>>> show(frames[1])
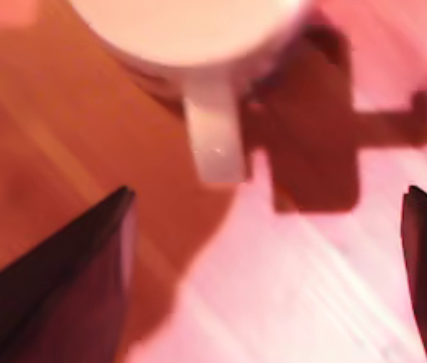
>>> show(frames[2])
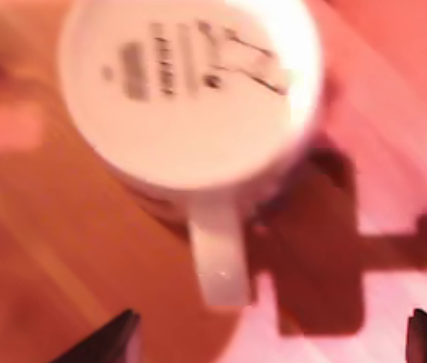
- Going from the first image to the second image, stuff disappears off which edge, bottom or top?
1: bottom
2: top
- 1: bottom
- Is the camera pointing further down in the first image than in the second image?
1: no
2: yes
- 2: yes
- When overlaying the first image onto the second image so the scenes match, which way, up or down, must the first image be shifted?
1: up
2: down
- 2: down
